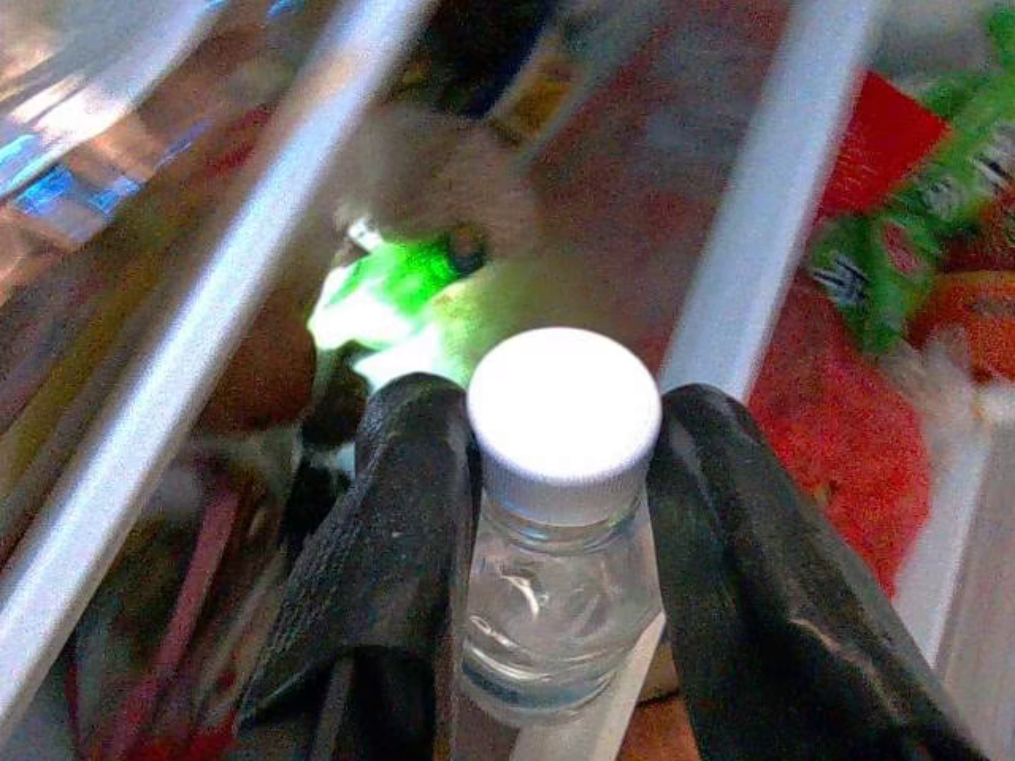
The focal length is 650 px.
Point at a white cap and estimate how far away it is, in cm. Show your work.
Location: (565, 411)
Endpoints: (564, 328), (564, 525)
Apparent size = 525 − 328 = 197 px
Actual size ≈ 2.9 cm
Distance from the camera = focal length × actual size / apparent size = 650 × 2.9 / 197 = 9.6 cm
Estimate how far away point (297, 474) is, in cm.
42.8
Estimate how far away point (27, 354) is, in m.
0.11
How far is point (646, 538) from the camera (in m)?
0.10
